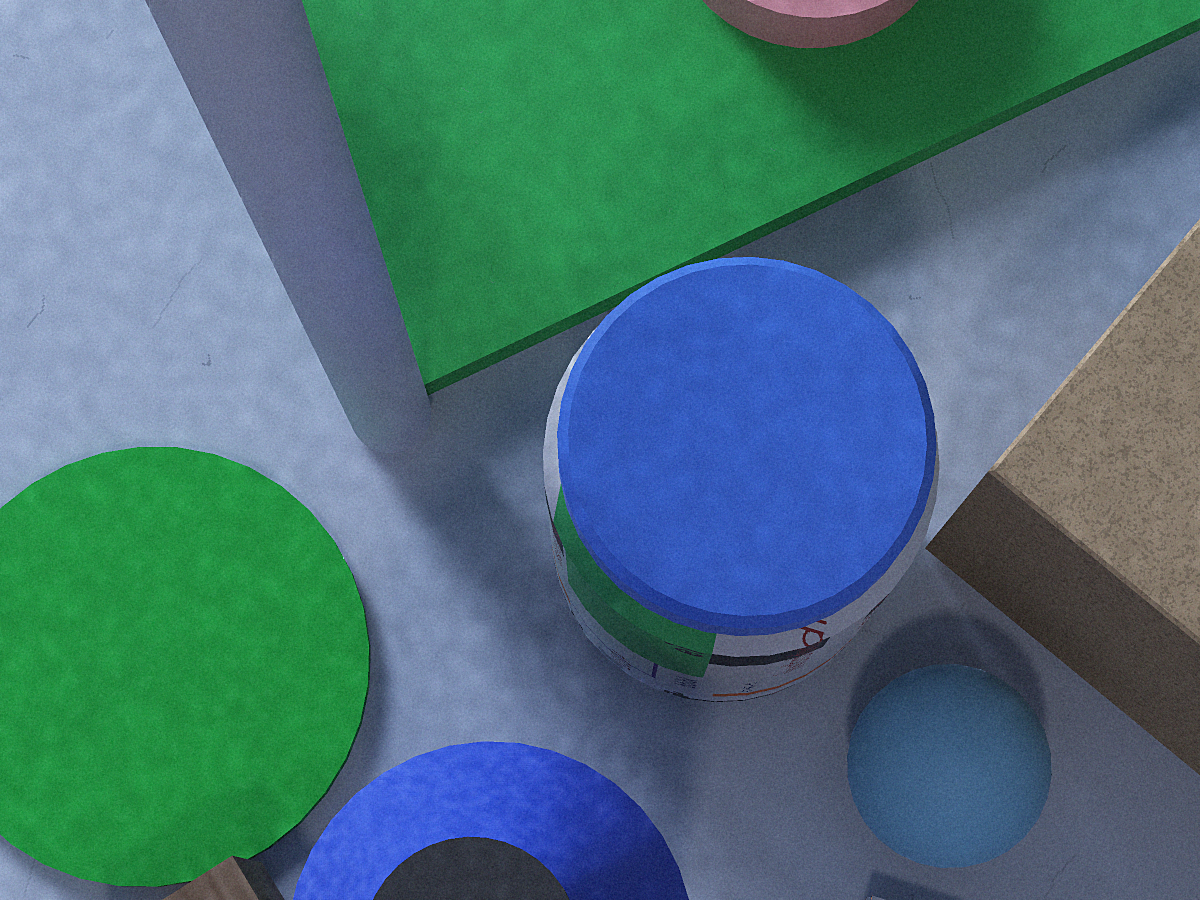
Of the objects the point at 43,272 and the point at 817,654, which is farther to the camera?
the point at 43,272

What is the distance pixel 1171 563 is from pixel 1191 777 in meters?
0.10

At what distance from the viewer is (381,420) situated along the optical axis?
1.708 feet

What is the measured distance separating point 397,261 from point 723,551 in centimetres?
14.7

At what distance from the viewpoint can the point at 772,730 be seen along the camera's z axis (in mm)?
543

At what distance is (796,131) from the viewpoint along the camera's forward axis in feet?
1.83

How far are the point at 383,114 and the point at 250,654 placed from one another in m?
0.13

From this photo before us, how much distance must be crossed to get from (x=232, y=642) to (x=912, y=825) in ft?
0.51

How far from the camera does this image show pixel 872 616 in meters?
0.55

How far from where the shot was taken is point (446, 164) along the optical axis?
55.7cm

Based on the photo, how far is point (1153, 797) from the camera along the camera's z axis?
540 millimetres

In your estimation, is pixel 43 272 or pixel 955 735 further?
pixel 43 272

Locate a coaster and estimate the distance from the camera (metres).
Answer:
(170,665), 0.541 metres

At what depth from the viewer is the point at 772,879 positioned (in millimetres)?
536

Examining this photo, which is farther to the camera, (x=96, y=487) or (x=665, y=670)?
(x=96, y=487)

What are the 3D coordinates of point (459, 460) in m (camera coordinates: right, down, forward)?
(-0.032, 0.002, 0.555)

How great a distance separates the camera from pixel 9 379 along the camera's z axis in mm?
558

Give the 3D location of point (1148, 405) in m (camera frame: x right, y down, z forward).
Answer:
(0.103, -0.008, 0.462)

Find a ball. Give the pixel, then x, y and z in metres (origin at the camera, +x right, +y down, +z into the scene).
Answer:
[949,766], at (0.071, 0.064, 0.499)
